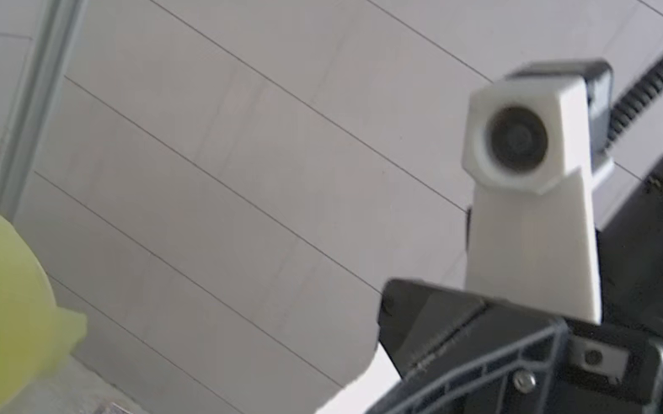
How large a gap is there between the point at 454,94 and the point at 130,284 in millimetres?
477

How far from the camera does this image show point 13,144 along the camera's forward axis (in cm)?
70.8

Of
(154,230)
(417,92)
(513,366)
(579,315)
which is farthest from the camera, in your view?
(154,230)

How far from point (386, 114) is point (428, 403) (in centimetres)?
49.9

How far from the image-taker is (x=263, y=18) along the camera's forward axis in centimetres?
66.6

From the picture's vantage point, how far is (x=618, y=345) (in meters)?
0.194

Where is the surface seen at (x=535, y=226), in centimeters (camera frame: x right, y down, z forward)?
(7.3, 0.9, 21.4)

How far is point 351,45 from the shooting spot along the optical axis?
65.3 cm

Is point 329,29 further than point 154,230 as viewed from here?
No

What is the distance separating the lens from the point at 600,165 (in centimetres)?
22.2

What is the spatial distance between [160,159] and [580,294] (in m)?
0.603

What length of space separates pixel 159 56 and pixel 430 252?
1.290 feet

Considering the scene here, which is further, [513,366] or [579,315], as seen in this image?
[579,315]

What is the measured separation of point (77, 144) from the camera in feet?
2.424

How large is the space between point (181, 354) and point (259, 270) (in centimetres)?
17.3

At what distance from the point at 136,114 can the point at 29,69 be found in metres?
0.129

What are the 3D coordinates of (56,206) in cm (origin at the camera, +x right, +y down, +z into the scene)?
(-38.4, 0.2, 76.1)

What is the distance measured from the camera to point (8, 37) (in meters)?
0.623

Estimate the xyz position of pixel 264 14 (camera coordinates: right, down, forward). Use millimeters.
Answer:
(-80, -197, 665)

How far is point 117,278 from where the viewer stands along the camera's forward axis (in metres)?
0.763

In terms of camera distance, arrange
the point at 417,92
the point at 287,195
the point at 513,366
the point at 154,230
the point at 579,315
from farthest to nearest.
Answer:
the point at 154,230
the point at 287,195
the point at 417,92
the point at 579,315
the point at 513,366

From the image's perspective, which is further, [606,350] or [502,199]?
[502,199]

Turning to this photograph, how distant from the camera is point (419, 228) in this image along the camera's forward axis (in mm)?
670
